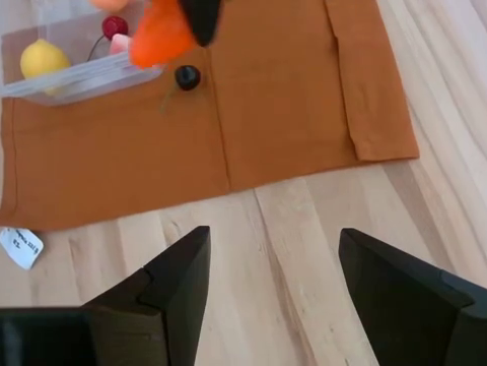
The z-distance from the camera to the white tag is 0.309 meters.
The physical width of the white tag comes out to 0.033 meters.
